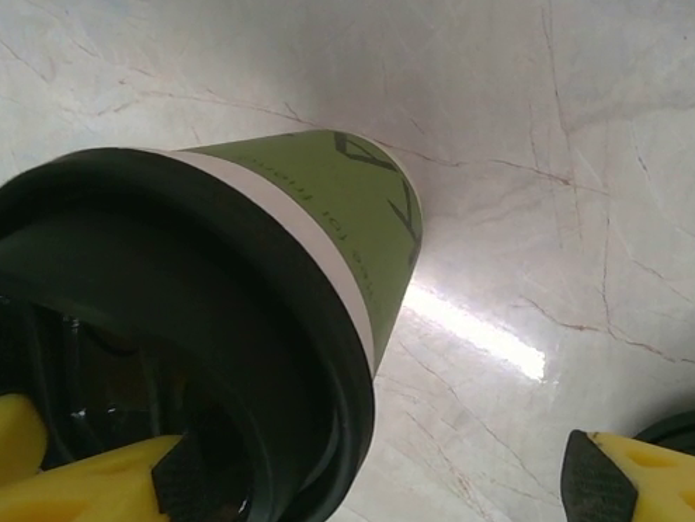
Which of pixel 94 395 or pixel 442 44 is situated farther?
pixel 442 44

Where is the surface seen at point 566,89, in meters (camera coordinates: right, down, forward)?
(0.068, -0.053, 0.167)

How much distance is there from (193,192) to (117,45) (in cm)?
15.5

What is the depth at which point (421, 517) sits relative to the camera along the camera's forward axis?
254 millimetres

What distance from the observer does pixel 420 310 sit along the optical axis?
21.3 cm

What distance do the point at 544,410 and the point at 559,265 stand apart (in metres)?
0.061

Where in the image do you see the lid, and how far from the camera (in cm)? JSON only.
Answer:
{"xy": [139, 324], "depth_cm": 8.0}

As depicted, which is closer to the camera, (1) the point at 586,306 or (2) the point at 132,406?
(2) the point at 132,406

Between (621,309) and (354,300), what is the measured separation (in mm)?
126

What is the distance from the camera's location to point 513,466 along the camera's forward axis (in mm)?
226

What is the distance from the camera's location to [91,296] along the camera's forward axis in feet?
0.269

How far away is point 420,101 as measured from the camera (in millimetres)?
183

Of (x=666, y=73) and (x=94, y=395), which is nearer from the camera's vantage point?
(x=94, y=395)

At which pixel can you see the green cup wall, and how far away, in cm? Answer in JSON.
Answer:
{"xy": [351, 218], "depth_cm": 12.0}

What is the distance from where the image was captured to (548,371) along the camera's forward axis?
0.205 meters

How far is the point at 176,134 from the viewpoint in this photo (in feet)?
0.724

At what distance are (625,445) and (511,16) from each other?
0.132m

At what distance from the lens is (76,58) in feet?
0.732

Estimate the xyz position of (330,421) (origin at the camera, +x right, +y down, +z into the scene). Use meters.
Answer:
(-0.003, 0.029, 0.099)
